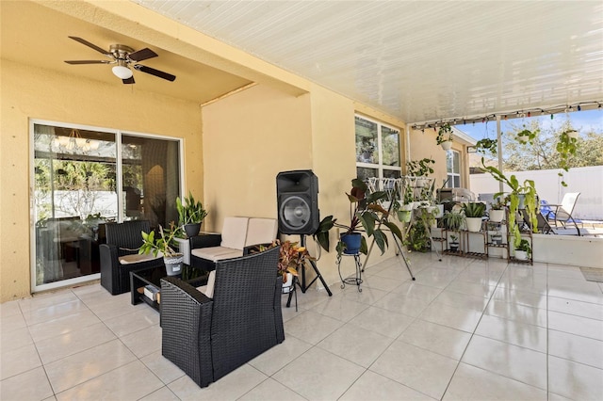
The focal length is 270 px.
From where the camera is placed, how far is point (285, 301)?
3.05 m

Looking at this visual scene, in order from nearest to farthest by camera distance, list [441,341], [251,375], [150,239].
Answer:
[251,375] → [441,341] → [150,239]

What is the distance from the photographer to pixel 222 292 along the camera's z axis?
172cm

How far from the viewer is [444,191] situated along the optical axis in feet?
18.5

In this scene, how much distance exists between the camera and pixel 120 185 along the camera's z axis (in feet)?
13.6

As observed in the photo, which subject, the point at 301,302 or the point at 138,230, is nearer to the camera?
the point at 301,302

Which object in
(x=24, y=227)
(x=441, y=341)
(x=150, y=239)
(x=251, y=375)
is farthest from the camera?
(x=24, y=227)

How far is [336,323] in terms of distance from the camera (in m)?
2.50

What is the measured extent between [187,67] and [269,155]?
4.85 ft

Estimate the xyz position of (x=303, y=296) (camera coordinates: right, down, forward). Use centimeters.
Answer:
(3, 112, 321)

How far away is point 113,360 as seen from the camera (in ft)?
6.56

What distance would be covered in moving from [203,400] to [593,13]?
3836mm

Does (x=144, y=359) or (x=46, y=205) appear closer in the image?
(x=144, y=359)

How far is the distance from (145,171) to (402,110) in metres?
4.41

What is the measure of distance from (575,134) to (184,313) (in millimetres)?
5606

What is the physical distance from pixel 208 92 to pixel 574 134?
558 centimetres

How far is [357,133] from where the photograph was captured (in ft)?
14.3

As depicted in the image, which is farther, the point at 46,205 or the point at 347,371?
the point at 46,205

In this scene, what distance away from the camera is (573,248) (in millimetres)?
4074

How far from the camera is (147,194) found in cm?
447

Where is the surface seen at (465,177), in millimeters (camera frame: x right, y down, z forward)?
(5565, -781, 9281)

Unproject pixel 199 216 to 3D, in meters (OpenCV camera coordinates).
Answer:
(-1.59, 0.24, 4.27)

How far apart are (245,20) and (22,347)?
124 inches
